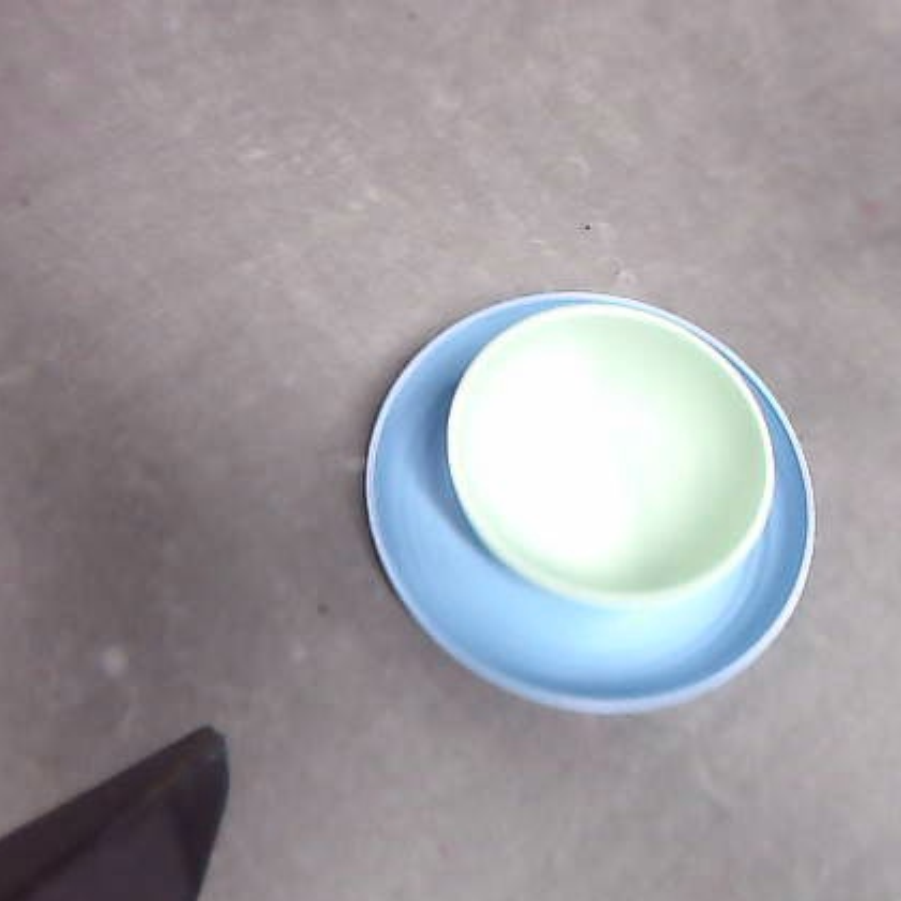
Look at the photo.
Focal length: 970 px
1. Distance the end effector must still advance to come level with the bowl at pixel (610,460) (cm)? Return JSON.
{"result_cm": 33.5}
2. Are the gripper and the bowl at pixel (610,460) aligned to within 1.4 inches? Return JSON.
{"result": false}
